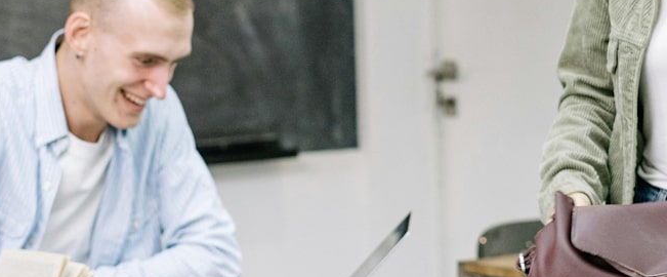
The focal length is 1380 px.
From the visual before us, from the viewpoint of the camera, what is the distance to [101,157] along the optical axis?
9.46 feet

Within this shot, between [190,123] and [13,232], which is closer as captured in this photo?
[13,232]

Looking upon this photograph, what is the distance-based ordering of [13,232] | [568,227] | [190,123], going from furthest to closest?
[190,123], [13,232], [568,227]

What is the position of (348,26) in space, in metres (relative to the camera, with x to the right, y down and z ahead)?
(0.05, -0.35, 4.36)

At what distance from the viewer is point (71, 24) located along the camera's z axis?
9.31 feet

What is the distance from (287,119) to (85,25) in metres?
1.47

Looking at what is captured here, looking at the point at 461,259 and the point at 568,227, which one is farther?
the point at 461,259

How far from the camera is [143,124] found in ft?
9.66

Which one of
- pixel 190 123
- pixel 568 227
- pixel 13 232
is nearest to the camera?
pixel 568 227

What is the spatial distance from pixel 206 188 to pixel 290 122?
1.27m

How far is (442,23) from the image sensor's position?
4639mm

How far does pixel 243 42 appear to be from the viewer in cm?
412

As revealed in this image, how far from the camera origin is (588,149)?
6.44ft

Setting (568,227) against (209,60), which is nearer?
(568,227)

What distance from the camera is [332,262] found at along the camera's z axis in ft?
14.6

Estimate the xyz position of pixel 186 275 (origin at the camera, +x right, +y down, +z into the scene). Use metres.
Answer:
(-0.30, 0.28, 2.82)

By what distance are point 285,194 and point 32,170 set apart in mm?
1636

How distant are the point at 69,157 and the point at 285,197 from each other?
154 centimetres

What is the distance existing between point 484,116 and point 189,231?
194cm

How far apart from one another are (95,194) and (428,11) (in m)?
1.96

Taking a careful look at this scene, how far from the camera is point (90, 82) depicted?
9.17 feet

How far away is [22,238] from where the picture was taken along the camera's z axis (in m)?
2.72

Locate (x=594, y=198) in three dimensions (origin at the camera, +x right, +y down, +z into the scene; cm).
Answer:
(35, 8, 188)
